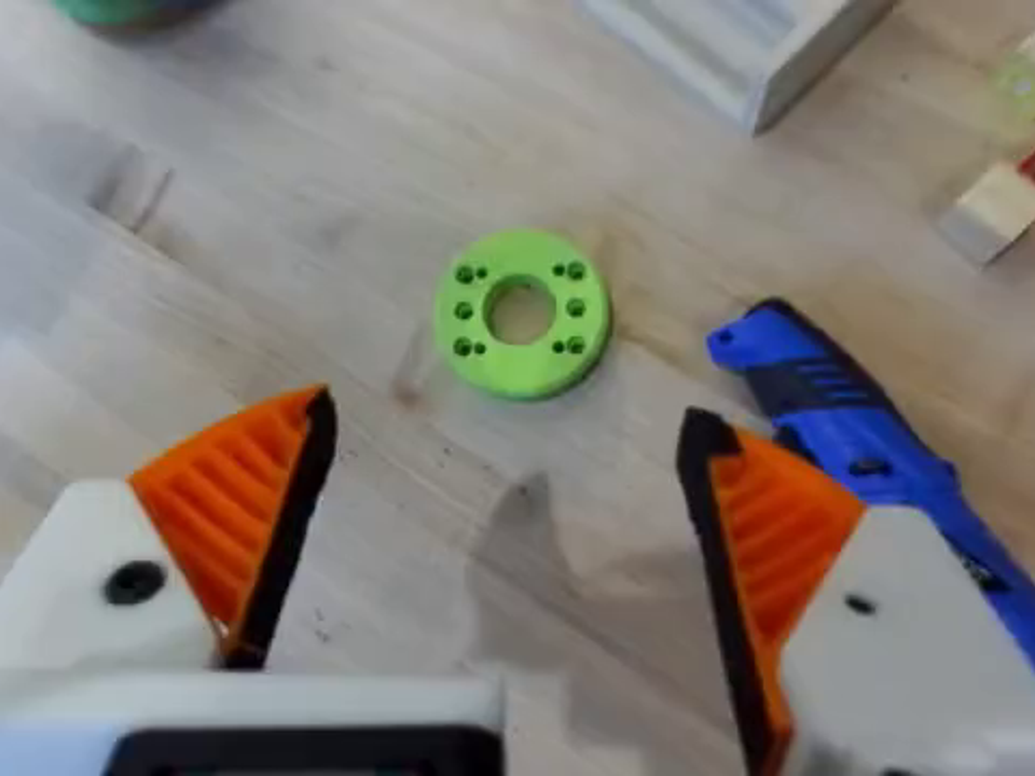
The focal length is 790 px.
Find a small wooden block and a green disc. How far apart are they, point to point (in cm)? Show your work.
Small wooden block: at (1003, 203), depth ~ 35.8 cm
Green disc: at (525, 257), depth ~ 40.4 cm
Difference across the image ~ 21.6 cm
Depth difference = 40.4 - 35.8 = 4.6 cm
Total distance = sqrt(difference across the image**2 + depth difference**2) = sqrt(21.6**2 + 4.6**2) = 22.1 cm
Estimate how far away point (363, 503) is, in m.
0.414
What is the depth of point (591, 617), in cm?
38.4
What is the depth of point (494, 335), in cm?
41.4
